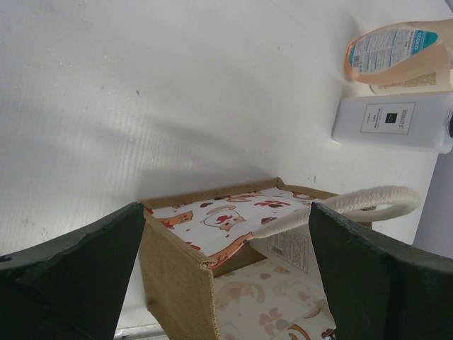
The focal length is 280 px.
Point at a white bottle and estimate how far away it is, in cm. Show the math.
Location: (413, 122)
Endpoints: (392, 95), (392, 146)
Apparent size = 146 - 95 = 51 px
Physical size ≈ 7.5 cm
Depth = focal length * physical size / apparent size = 280 * 7.5 / 51 = 41.2 cm
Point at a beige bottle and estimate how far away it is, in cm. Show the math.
Location: (397, 53)
Endpoints: (396, 24), (403, 81)
Apparent size = sqrt((403 - 396)^2 + (81 - 24)^2) = 57 px
Physical size ≈ 8.4 cm
Depth = focal length * physical size / apparent size = 280 * 8.4 / 57 = 41.3 cm
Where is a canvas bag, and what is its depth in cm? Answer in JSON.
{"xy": [178, 273], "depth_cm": 23.5}
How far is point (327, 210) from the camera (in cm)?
12.6
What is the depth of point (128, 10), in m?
0.271
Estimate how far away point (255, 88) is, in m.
0.372
